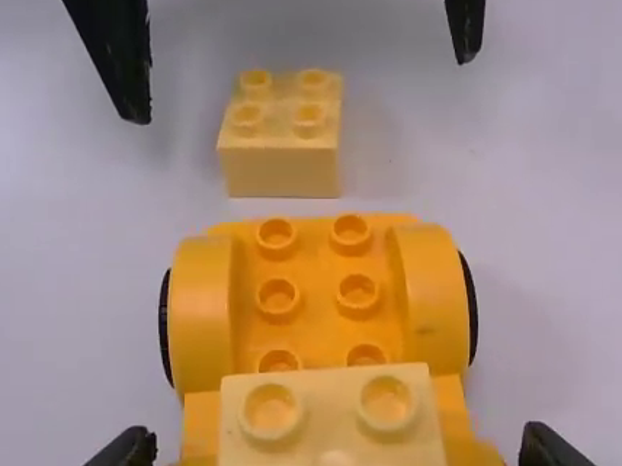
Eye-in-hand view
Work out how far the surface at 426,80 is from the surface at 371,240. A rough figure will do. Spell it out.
ninety-three millimetres
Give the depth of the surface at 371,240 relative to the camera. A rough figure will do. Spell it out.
one hundred twenty-six millimetres
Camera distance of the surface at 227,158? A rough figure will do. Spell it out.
one hundred fifty-seven millimetres
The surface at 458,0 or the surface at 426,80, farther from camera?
the surface at 426,80
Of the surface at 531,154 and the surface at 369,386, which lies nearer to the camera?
the surface at 369,386
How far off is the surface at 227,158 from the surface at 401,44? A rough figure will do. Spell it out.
ninety-three millimetres
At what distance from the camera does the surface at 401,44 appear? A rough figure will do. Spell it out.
two hundred eleven millimetres
